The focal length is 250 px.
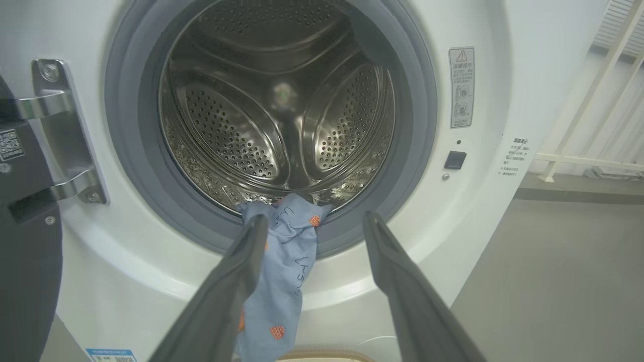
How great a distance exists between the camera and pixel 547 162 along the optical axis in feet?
4.756

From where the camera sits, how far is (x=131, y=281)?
294mm

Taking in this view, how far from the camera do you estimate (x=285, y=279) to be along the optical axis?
0.968 ft

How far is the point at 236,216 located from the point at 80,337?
0.281m

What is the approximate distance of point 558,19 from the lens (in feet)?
0.710

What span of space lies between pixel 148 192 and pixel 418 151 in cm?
30.3

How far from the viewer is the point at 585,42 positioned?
0.751 ft

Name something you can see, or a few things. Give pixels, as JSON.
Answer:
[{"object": "washing machine door", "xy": [24, 261]}]

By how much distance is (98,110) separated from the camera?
0.217m

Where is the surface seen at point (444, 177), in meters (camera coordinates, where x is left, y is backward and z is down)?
(-0.150, -0.308, -0.020)

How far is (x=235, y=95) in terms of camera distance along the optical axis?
0.544m

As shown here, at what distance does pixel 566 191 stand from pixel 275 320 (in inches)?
69.45

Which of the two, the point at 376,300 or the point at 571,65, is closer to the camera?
the point at 571,65

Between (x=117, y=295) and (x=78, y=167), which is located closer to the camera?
(x=78, y=167)

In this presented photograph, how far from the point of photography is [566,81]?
0.248 m

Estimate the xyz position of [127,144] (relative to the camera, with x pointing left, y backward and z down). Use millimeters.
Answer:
(191, -234, -48)

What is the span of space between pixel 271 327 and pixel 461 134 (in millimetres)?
328

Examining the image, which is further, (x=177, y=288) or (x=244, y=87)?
(x=244, y=87)
